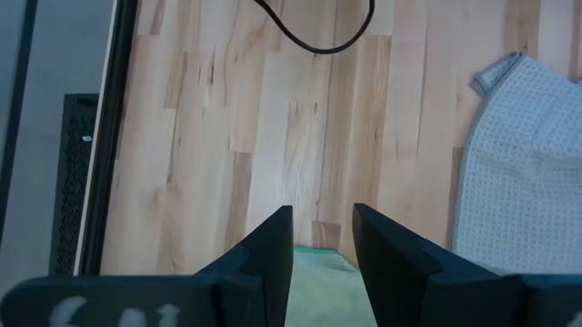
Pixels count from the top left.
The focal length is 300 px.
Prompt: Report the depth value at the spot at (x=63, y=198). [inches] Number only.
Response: 30.9

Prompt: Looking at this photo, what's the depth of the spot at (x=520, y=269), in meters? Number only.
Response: 0.341

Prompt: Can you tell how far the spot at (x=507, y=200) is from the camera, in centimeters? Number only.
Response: 35.0

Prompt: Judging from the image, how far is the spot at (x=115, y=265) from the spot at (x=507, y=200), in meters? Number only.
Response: 0.551

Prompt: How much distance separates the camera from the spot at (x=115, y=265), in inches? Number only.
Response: 17.6

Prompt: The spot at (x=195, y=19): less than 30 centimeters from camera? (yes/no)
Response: no

